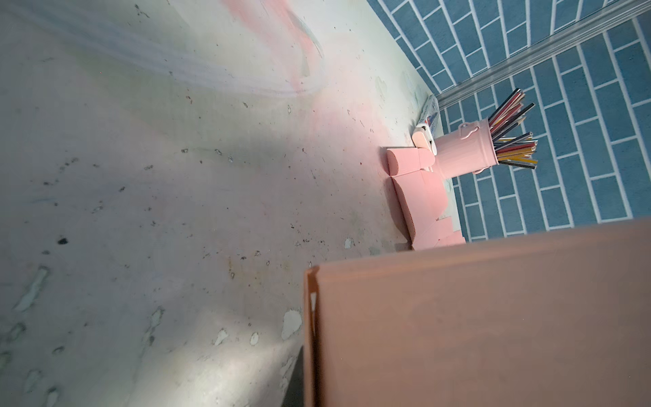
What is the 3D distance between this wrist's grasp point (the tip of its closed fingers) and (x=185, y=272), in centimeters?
8.6

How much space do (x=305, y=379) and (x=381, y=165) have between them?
1.016ft

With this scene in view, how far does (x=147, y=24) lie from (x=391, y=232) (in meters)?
0.305

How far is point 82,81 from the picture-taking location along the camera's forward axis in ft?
0.371

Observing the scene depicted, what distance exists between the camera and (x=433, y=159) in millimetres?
460

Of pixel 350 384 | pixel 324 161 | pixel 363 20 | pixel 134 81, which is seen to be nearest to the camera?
pixel 350 384

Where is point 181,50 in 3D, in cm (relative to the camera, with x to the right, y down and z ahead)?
(-8.9, -10.7, 15.1)

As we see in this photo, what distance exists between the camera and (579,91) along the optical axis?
54.3 cm

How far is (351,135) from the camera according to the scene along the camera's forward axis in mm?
289

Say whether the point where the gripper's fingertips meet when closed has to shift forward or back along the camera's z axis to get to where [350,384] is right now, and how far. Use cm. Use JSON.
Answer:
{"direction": "back", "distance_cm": 4.6}

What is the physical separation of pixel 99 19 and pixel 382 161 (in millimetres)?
306

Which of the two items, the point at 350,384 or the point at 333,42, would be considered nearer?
the point at 350,384

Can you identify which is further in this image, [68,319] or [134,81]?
[134,81]

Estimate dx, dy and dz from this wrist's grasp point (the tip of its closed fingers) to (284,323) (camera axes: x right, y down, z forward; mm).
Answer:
(-23, 20, 78)

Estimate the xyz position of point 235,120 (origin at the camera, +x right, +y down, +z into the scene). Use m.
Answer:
(-0.061, -0.071, 0.171)

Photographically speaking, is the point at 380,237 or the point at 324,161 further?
the point at 380,237

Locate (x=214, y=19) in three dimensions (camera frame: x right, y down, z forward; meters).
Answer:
(-0.077, -0.143, 0.173)

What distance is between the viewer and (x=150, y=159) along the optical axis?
127 millimetres

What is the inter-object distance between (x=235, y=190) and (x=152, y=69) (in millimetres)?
80

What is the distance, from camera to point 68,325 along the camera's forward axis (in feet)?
0.315

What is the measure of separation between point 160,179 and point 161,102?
4.5cm

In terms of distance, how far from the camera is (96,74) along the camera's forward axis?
4.61 inches

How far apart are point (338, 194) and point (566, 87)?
719 millimetres

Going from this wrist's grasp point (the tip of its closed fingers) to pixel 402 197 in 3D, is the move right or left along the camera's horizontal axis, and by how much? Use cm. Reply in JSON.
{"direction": "right", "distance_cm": 12.8}

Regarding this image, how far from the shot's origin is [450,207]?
0.595 m

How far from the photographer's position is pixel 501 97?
645 mm

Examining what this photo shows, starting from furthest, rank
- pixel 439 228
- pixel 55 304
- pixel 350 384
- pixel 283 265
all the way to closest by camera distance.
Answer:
pixel 439 228
pixel 283 265
pixel 55 304
pixel 350 384
